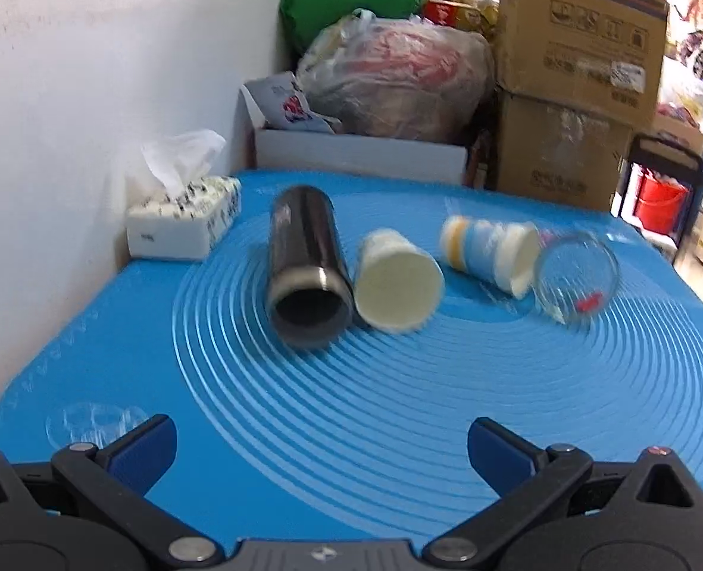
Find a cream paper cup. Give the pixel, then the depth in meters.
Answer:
(398, 283), 0.338 meters

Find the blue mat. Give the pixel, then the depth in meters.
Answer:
(383,402), 0.281 meters

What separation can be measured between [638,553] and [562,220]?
25.86 inches

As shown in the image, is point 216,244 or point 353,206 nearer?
point 216,244

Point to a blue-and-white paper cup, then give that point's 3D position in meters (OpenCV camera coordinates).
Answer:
(490, 250), at (0.128, -0.033, 0.393)

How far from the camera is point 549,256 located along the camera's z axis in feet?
1.296

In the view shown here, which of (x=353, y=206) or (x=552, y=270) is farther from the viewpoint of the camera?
(x=353, y=206)

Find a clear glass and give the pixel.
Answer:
(577, 277)

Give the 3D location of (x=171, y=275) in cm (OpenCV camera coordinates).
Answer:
(-17.5, -1.1, 40.7)

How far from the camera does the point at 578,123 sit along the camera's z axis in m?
0.674

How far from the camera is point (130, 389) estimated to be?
0.269 m

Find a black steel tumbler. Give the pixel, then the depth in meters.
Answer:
(303, 277), 0.297 meters

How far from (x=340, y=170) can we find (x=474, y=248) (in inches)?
15.27

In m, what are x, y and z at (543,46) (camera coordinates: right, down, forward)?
(0.294, -0.367, 0.560)

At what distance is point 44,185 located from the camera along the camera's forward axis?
0.303 metres

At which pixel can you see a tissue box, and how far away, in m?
(184, 215), 0.410 m

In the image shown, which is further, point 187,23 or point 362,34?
point 362,34

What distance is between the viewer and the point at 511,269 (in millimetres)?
380

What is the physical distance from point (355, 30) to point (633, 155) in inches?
22.70

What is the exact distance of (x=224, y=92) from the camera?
63.0 cm

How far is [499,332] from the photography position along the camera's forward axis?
1.175 ft

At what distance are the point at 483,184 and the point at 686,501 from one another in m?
0.802

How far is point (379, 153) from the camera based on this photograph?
709 mm
